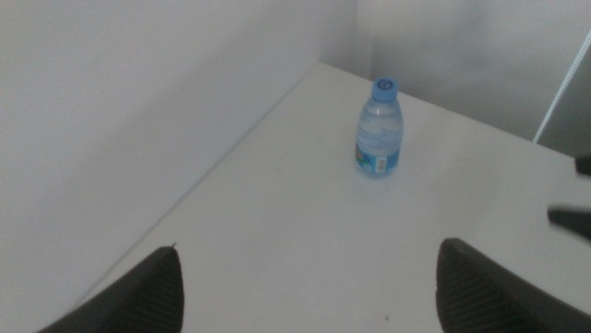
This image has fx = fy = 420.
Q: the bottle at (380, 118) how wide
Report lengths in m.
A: 0.058 m wide.
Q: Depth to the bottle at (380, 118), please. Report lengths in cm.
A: I'd say 54.0 cm.
